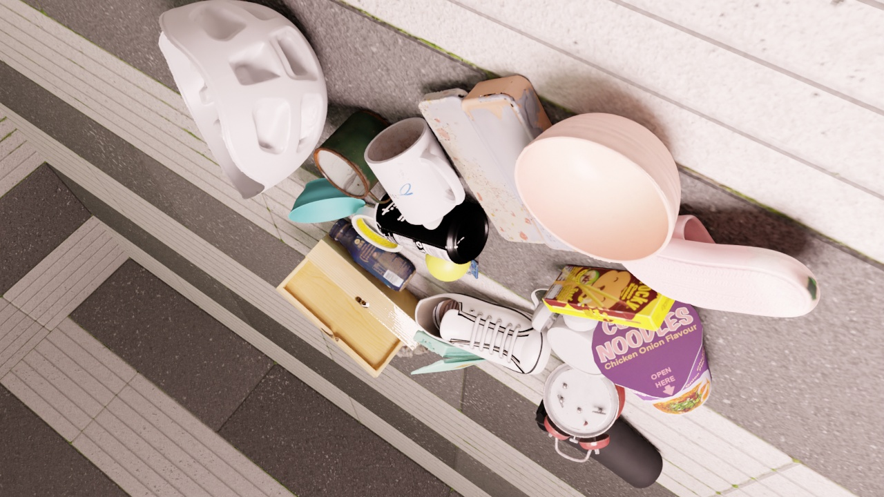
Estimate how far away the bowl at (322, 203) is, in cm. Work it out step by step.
Opposite edges: (293, 204), (365, 204)
True size across the line of sight ≈ 11.4 cm
Size in pixels = 365 − 293 = 72 px
Focal length ≈ 630 px
Distance = focal length × true size ÷ size in pixels = 630 × 11.4 ÷ 72 = 99.8 cm
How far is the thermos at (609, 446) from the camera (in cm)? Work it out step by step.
Opposite edges: (540, 403), (659, 476)
True size across the line of sight ≈ 22.9 cm
Size in pixels = √((659 − 540)² + (476 − 403)²) = 140 px
Distance = focal length × true size ÷ size in pixels = 630 × 22.9 ÷ 140 = 103.0 cm
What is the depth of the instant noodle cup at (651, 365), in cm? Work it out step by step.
Opposite edges: (593, 358), (707, 358)
True size across the line of sight ≈ 13.1 cm
Size in pixels = 707 − 593 = 114 px
Distance = focal length × true size ÷ size in pixels = 630 × 13.1 ÷ 114 = 72.4 cm
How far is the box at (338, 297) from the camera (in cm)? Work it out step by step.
Opposite edges: (310, 250), (416, 346)
True size across the line of sight ≈ 26.1 cm
Size in pixels = √((416 − 310)² + (346 − 250)²) = 143 px
Distance = focal length × true size ÷ size in pixels = 630 × 26.1 ÷ 143 = 115.0 cm
